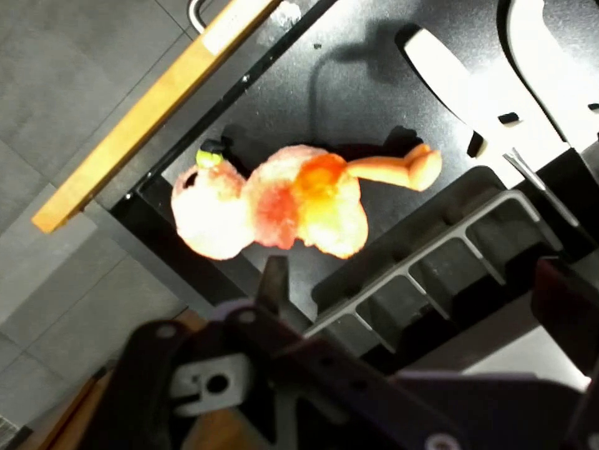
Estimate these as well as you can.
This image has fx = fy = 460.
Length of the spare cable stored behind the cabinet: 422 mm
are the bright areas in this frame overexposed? Yes, the pale parts of the toy and the white objects at upper right are blown out.
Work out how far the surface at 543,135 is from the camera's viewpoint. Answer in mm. around 388 millimeters
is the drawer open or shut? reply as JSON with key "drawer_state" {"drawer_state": "open"}
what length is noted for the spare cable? The spare cable is noted as 422 mm long.
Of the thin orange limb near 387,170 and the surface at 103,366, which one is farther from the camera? the surface at 103,366
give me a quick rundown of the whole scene A wrist or gripper camera looks down at an open drawer with a wooden front edge and a dark interior. A soft-looking pink, white and orange toy lies in it, next to a grey compartmented tray and some white objects. Dark gripper parts fill the bottom of the view, and grey floor tiles show on the left.
